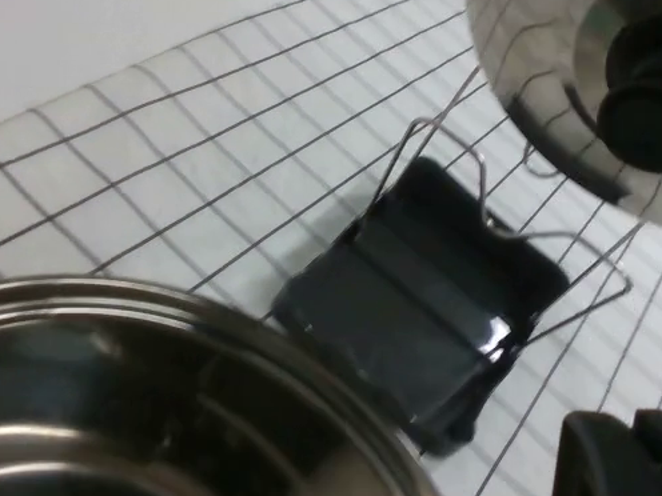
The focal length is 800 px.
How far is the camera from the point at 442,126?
742 millimetres

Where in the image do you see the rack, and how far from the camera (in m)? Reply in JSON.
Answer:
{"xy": [421, 298], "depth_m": 0.557}

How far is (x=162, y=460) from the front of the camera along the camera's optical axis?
0.34 metres

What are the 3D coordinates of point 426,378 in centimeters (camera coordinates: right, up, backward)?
(6.0, -8.2, -50.9)

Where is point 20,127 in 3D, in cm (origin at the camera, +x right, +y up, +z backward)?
(-19.6, 7.6, -51.0)

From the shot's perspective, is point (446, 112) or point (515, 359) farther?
point (446, 112)

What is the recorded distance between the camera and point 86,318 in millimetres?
294

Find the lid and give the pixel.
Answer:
(554, 84)

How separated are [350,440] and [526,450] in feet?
0.88

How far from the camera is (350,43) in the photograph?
77.0 centimetres

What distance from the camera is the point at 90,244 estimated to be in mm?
481

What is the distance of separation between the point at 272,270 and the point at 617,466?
1.437 ft

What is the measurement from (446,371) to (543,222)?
0.25m

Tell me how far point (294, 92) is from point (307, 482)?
42.2 cm

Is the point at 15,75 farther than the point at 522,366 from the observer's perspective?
No

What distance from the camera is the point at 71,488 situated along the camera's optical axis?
1.103 feet

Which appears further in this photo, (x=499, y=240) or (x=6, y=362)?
(x=499, y=240)

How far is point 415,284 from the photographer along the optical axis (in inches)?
22.20

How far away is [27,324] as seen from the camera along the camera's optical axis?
289mm
